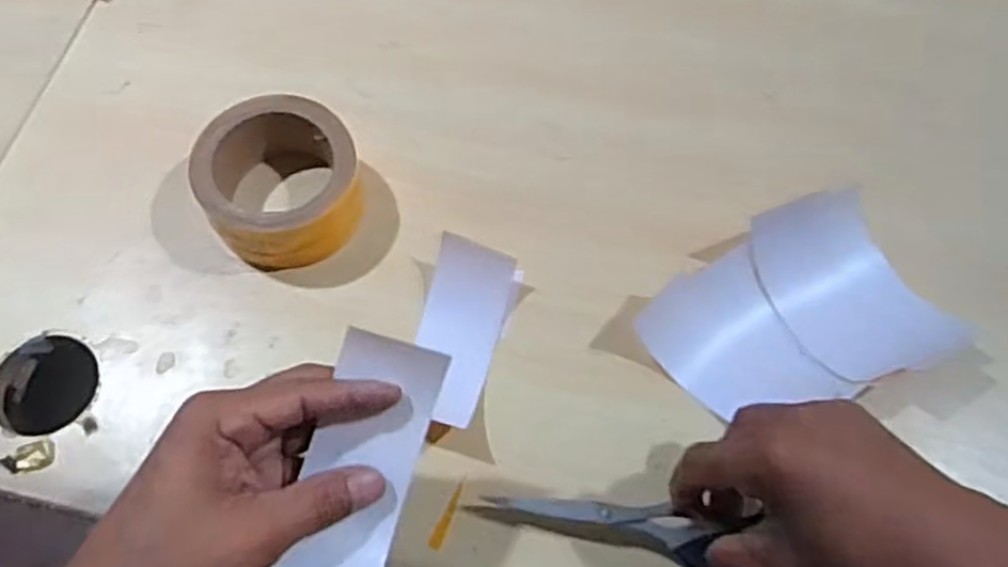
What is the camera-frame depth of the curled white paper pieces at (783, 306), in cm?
48.2
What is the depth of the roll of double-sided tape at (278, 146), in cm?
50.6
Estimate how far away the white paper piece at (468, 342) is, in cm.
47.6
